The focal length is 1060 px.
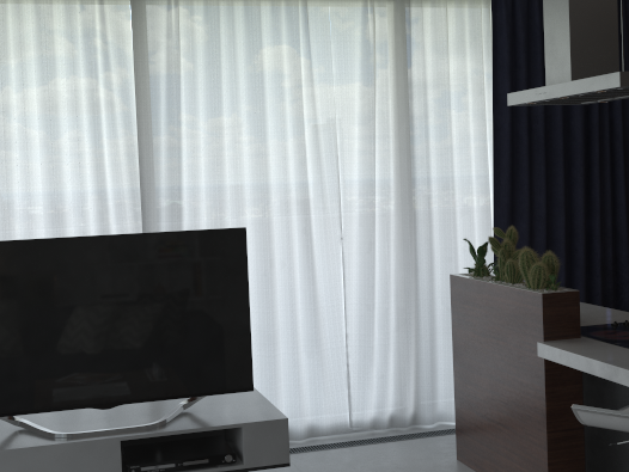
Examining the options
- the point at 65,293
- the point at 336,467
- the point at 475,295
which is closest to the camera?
the point at 65,293

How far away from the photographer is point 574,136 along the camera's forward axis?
6.26m

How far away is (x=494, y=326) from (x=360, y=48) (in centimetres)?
195

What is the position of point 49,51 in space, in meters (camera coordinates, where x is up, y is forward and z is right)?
(0.95, 5.54, -1.37)

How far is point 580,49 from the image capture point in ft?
15.4

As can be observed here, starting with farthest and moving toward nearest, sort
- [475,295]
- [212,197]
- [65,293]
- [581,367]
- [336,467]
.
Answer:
[212,197] → [336,467] → [475,295] → [65,293] → [581,367]

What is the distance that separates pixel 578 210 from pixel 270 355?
204 cm

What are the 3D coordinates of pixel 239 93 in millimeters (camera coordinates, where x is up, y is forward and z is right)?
(784, 5839, -409)

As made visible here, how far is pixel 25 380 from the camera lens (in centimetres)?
430

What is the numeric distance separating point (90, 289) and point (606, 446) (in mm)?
2208

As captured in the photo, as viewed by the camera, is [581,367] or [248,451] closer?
[581,367]

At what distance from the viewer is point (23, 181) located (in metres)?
5.58

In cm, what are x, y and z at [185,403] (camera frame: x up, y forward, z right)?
(-72, 461, -55)

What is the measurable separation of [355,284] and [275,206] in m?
0.65

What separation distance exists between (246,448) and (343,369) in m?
1.76

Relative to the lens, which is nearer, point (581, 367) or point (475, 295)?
point (581, 367)

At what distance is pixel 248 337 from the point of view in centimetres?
453

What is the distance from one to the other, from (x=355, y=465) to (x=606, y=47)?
2.43m

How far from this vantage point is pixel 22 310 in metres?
4.29

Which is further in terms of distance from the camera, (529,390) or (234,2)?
(234,2)

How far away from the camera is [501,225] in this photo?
243 inches

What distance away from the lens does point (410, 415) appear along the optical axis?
242 inches

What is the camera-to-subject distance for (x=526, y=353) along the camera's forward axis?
4570 mm
